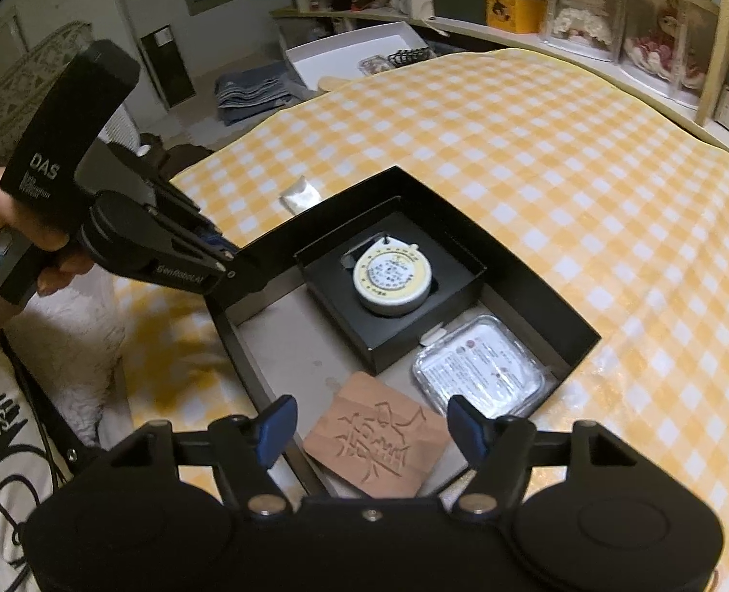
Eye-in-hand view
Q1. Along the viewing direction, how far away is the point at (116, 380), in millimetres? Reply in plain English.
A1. Relative to the camera, the point at (116, 380) sits at a depth of 277 mm.

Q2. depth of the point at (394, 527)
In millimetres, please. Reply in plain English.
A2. The point at (394, 527) has a depth from the camera of 50 mm.

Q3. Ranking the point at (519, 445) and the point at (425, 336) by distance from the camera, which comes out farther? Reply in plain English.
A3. Of the point at (519, 445) and the point at (425, 336), the camera is farther from the point at (425, 336).

